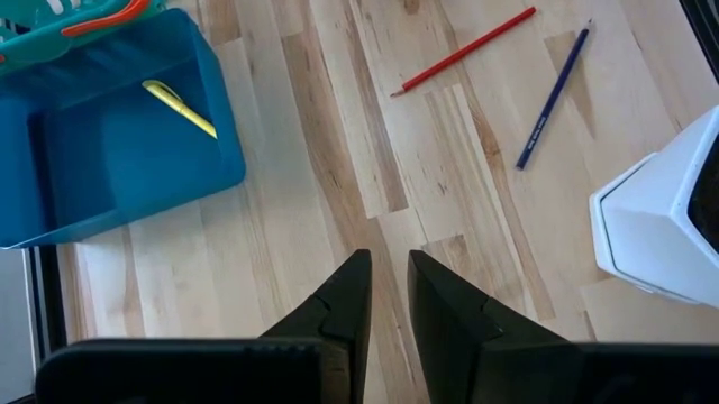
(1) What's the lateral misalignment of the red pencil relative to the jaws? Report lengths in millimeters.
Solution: 92 mm to the right
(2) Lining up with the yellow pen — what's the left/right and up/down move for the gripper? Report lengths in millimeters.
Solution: 249 mm to the left / 39 mm up
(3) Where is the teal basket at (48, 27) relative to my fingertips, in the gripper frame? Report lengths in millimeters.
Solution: 308 mm to the left / 97 mm up / 282 mm forward
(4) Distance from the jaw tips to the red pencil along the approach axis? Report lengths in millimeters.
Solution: around 325 mm
